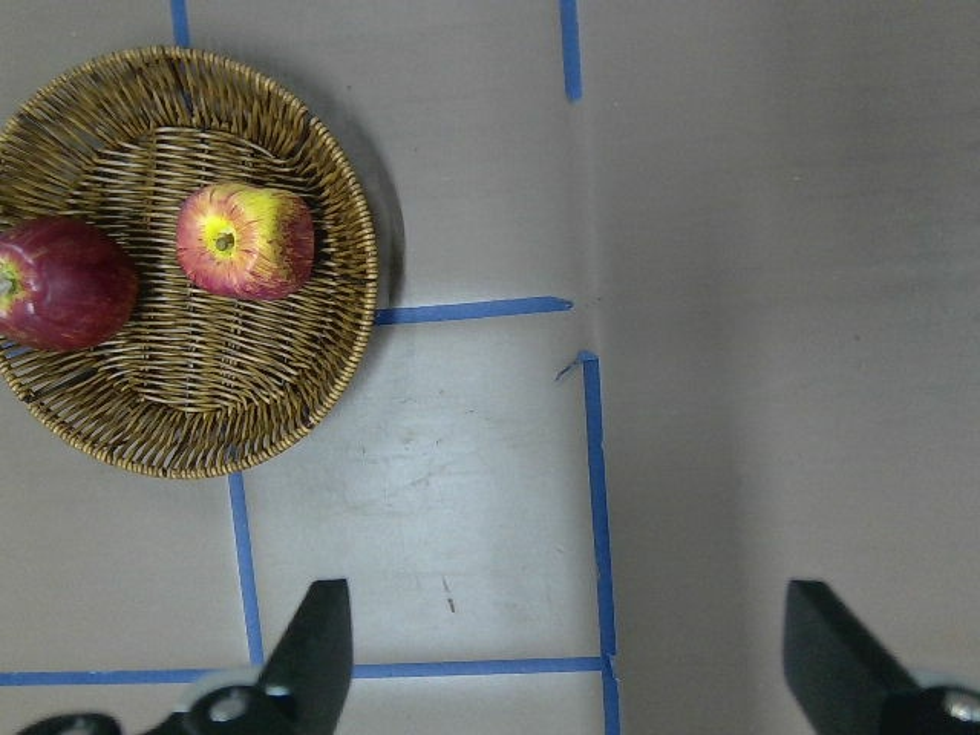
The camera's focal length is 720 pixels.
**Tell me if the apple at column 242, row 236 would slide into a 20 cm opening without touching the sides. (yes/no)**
Yes.

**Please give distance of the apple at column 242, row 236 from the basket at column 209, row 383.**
4.9 in or so.

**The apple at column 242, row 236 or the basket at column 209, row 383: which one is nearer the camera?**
Closer: the apple

